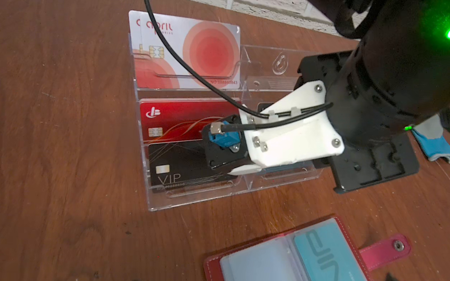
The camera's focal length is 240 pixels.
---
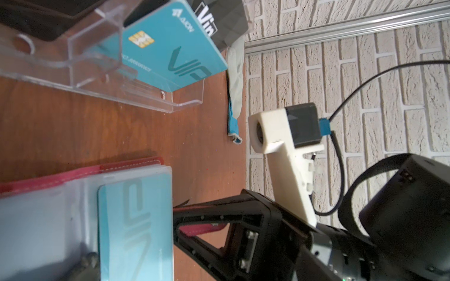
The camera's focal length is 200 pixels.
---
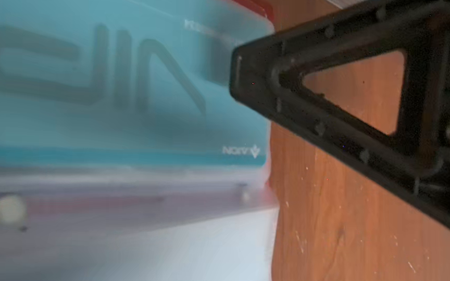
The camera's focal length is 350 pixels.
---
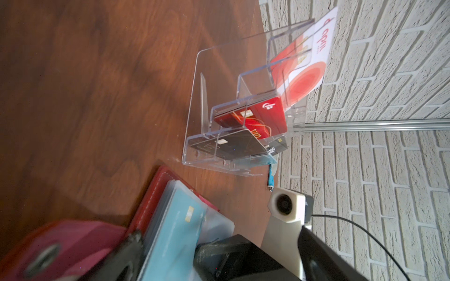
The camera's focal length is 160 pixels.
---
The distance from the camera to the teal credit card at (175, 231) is 4.4 inches.
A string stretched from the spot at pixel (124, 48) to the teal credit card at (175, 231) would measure 4.6 inches.
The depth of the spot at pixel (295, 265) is 5.7 inches.
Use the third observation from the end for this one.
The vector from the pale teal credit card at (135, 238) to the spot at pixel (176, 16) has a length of 4.3 inches.
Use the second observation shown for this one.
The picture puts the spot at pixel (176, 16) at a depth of 3.3 inches.
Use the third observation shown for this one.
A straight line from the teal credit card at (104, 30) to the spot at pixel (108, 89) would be 0.6 inches long.
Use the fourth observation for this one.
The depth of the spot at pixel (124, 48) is 3.7 inches.
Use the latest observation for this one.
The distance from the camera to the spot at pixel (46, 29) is 2.6 inches.
